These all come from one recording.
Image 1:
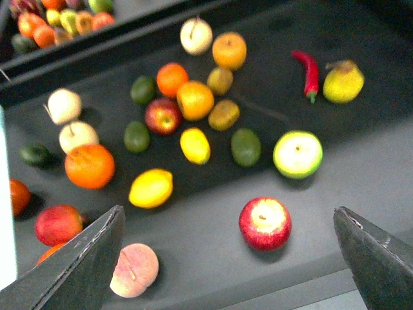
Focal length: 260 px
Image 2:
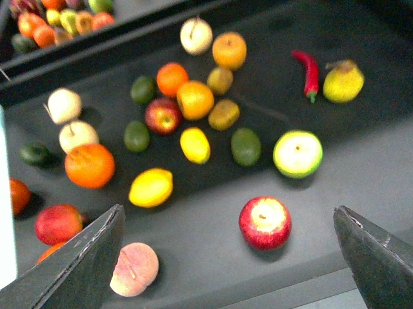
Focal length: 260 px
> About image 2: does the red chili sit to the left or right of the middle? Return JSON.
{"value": "right"}
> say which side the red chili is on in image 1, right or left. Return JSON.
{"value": "right"}
